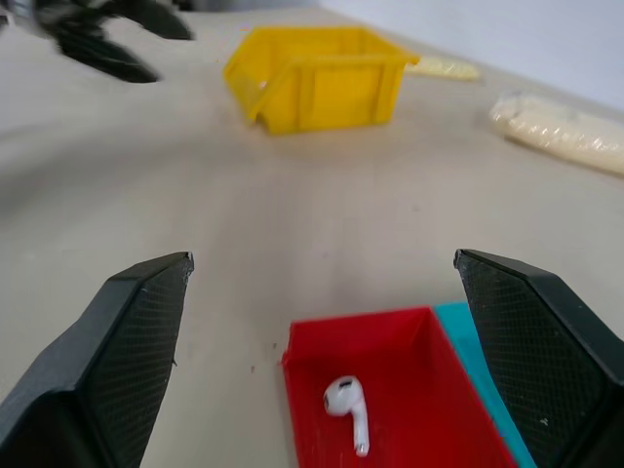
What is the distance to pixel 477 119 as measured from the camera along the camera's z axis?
0.486m

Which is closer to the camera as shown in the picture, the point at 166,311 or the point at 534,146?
the point at 166,311

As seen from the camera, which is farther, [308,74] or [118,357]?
[308,74]

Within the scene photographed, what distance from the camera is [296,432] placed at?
0.179m

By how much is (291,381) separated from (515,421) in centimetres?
13.7

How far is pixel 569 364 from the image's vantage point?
0.061 m

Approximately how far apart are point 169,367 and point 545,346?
0.249 ft

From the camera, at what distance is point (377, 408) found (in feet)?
0.618

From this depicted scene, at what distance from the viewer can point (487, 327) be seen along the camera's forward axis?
0.088 m

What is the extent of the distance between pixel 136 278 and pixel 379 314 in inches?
5.57

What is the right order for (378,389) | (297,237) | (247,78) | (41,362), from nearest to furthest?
1. (41,362)
2. (378,389)
3. (297,237)
4. (247,78)

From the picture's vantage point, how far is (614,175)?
0.397m

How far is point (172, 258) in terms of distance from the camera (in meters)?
0.094

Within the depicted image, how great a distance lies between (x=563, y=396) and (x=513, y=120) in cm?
45.3

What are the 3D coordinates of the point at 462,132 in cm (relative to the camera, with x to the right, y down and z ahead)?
(18.7, -12.2, 45.7)

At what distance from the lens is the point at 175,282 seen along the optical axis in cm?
9.0

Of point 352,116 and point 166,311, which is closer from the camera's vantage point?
point 166,311

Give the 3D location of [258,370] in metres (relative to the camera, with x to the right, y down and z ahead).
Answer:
(-0.026, 0.073, 0.206)

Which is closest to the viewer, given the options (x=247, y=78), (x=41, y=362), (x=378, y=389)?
(x=41, y=362)

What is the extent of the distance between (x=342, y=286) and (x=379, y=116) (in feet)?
0.806

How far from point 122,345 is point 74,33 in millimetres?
298

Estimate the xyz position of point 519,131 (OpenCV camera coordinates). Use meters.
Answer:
(0.245, -0.119, 0.439)

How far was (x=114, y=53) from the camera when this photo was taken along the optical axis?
28.5cm
